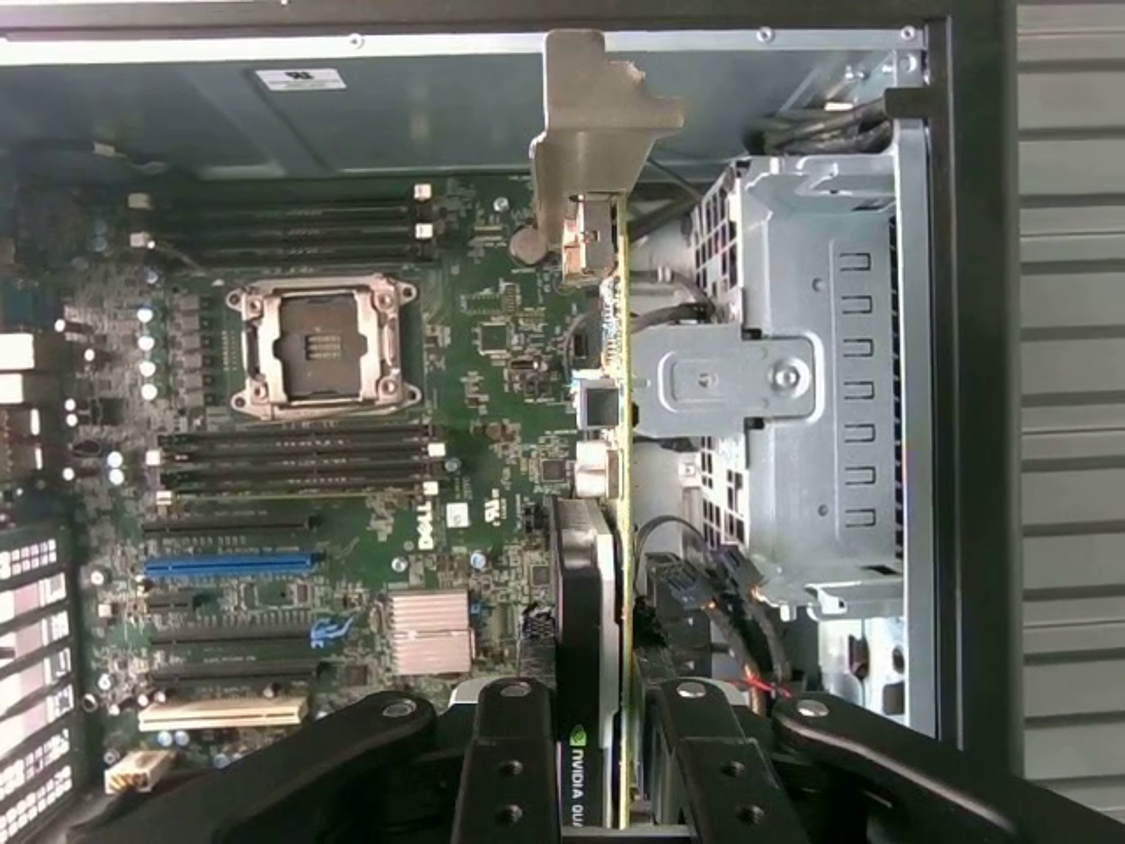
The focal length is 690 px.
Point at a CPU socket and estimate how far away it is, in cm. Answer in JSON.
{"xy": [322, 352], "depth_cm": 37.3}
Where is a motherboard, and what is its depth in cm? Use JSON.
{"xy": [313, 422], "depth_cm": 37.4}
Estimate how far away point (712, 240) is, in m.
0.351
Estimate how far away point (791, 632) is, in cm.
30.5
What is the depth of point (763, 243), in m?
0.304
